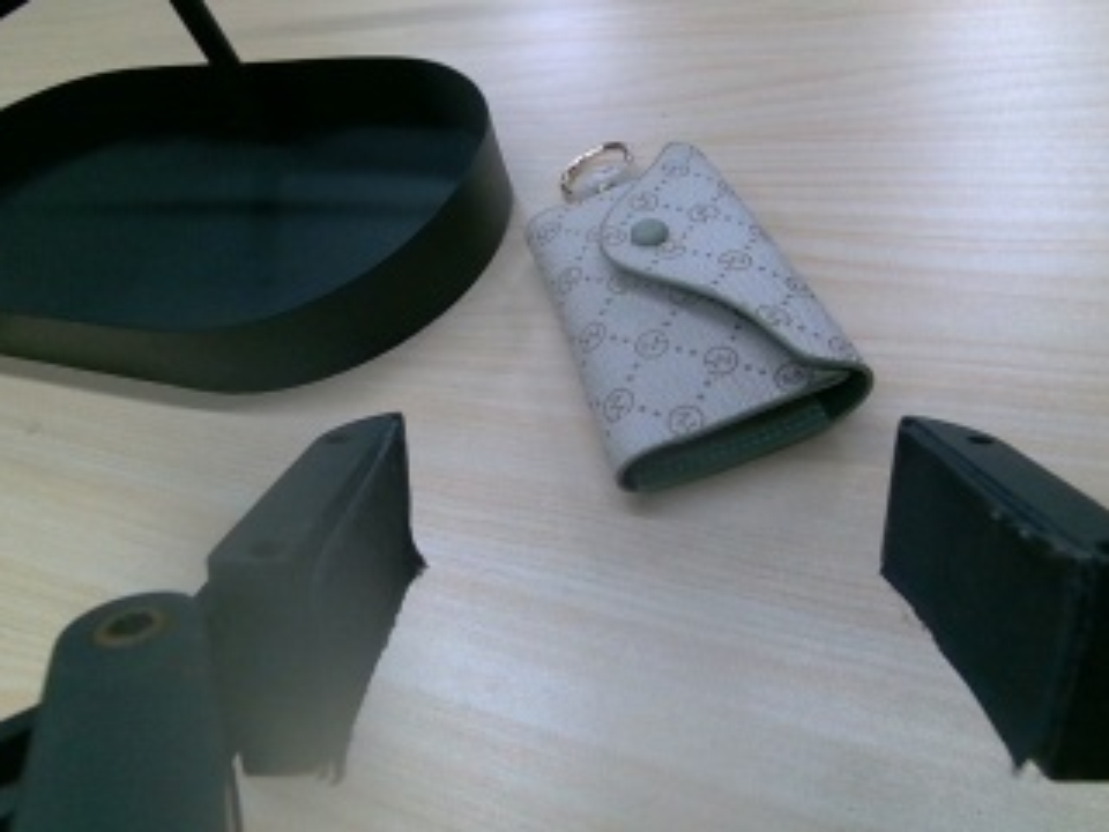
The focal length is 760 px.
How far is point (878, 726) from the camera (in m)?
0.146
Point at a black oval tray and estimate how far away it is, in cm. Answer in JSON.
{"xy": [195, 227], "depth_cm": 31.1}
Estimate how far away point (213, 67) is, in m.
0.318
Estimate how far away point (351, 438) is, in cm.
9.6
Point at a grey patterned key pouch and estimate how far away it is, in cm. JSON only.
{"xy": [722, 372], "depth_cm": 18.1}
